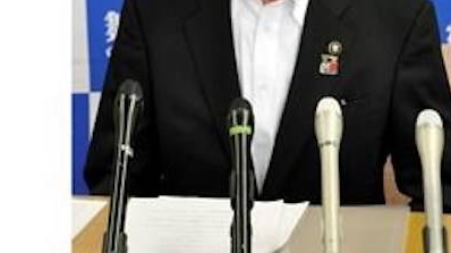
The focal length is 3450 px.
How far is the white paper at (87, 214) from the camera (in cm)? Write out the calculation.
Opposite edges: (72, 234), (107, 198)
Actual span ≈ 6.3 cm
Span in pixels = √((107 − 72)² + (234 − 198)²) = 50 px
Distance from the camera = focal length × actual span ÷ span in pixels = 3450 × 6.3 ÷ 50 = 434.7 cm
